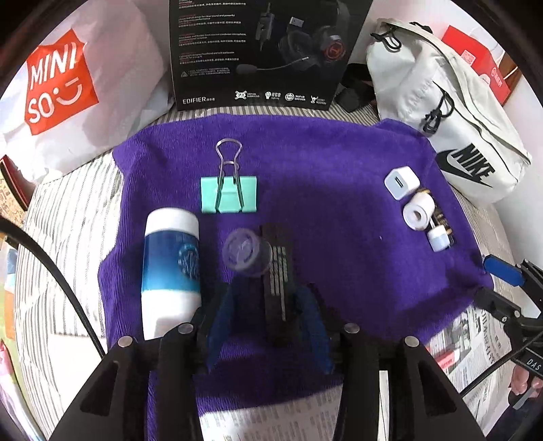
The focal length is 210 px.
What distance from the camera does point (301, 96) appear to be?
0.747ft

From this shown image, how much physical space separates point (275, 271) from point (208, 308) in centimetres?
5.2

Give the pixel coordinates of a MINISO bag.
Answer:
[68,85]

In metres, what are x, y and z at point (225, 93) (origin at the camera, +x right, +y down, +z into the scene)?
(-0.051, -0.172, 0.205)

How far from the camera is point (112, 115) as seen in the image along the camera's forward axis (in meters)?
0.13

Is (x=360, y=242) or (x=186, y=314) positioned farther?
(x=360, y=242)

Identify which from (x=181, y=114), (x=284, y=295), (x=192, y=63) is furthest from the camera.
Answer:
(x=181, y=114)

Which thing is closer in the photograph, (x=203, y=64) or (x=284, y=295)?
(x=284, y=295)

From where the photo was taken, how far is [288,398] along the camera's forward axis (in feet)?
0.33

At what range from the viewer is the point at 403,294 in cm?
14.7

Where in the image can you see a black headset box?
(258,51)

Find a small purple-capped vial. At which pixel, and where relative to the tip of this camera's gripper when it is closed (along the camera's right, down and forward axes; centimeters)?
[246, 253], offset (-1.3, -2.4, -0.7)

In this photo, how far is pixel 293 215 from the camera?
163 millimetres

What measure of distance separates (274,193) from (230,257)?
72 mm

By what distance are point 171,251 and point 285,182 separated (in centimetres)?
11.2

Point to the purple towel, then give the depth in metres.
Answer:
(322, 153), 0.195 metres

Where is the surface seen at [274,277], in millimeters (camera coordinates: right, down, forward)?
(4, 26, 129)

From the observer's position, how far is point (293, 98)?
0.750ft

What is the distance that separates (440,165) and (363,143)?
151 millimetres

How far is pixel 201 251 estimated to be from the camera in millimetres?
140

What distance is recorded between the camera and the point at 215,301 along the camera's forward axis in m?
0.10
